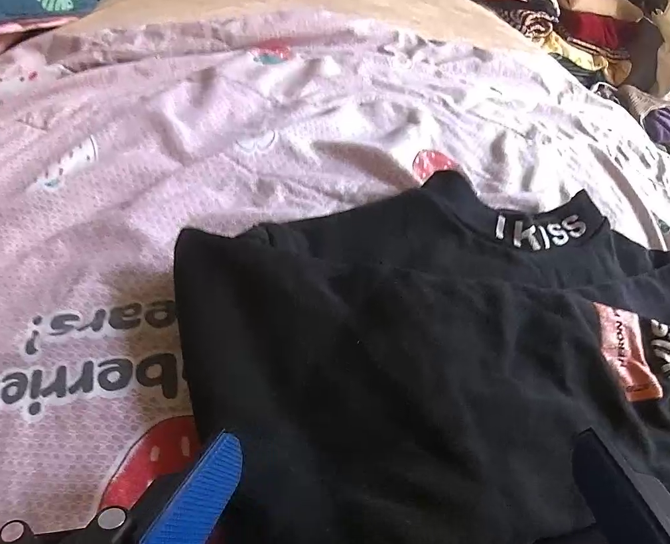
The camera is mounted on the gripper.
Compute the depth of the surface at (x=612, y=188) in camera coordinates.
About 14.3 in from the camera.
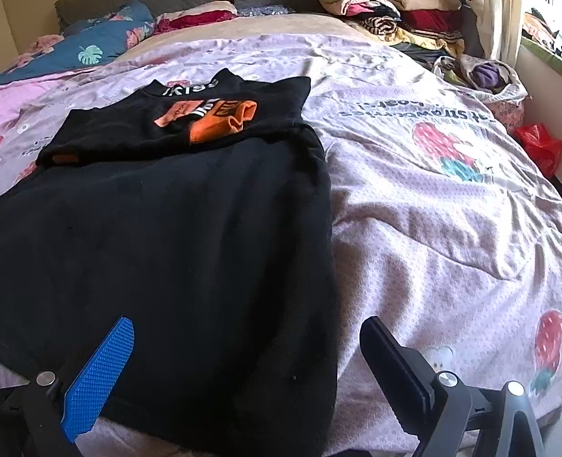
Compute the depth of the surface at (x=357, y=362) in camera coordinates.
About 5.6 in from the camera.
